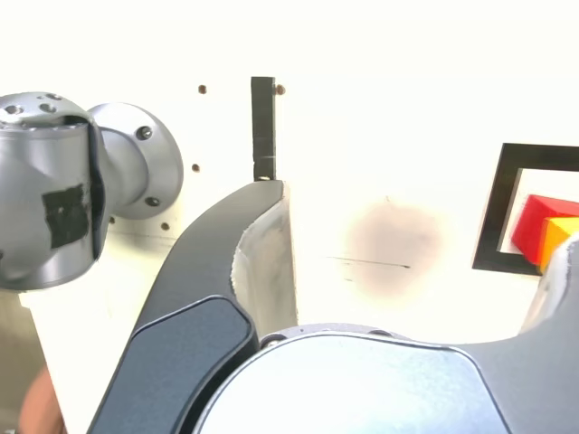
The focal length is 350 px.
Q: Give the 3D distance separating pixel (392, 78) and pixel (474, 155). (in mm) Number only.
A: 85
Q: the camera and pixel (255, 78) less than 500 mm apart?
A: yes
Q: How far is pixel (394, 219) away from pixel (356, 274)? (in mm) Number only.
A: 62
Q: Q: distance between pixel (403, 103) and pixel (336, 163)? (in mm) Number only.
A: 67
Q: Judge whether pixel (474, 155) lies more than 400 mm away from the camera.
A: no
